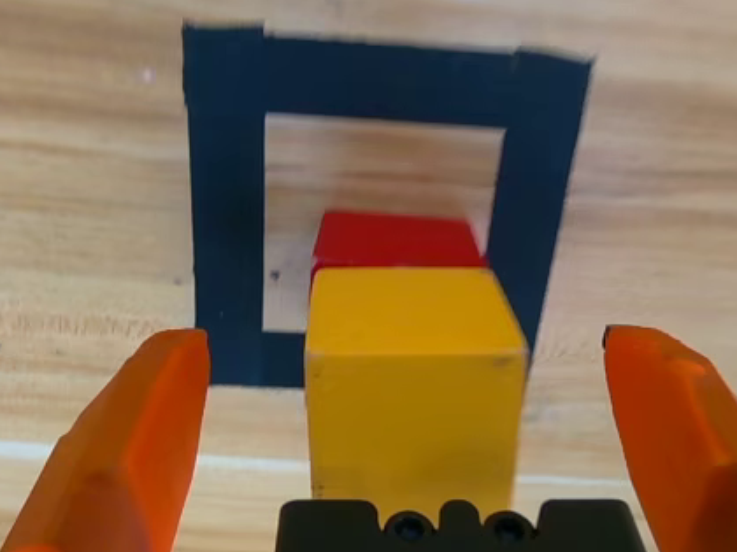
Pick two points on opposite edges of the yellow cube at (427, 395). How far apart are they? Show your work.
True size ~ 3.7 cm
Edges: (306, 395), (523, 395)
Apparent size = 523 - 306 = 217 px
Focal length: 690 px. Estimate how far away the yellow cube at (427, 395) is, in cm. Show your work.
Distance from the camera = focal length * true size / apparent size = 690 * 3.7 / 217 = 11.8 cm
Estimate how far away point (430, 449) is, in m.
0.121
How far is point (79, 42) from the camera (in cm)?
17.0
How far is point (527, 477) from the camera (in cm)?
22.8
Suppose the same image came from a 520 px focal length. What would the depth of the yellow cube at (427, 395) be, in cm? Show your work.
Distance from the camera = focal length * true size / apparent size = 520 * 3.7 / 217 = 8.9 cm
